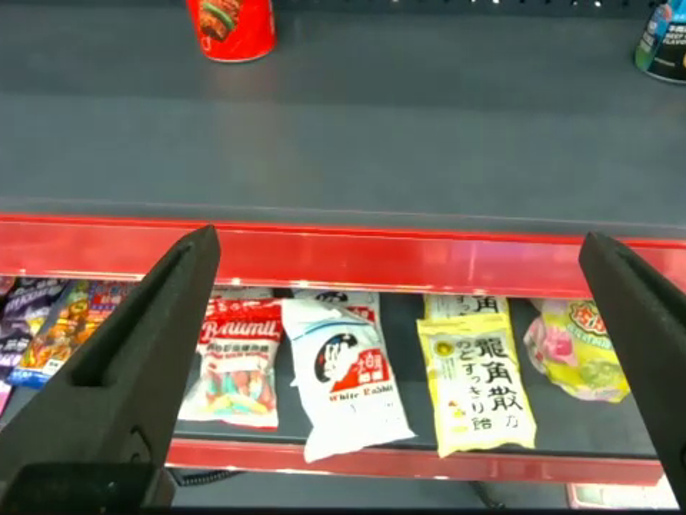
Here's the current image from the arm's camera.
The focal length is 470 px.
### In this picture, how far from the camera is pixel 140,99? Tell me briefly.
Its depth is about 350 mm.

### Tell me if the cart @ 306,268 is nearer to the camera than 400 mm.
I can't tell, because I don't see any cart.

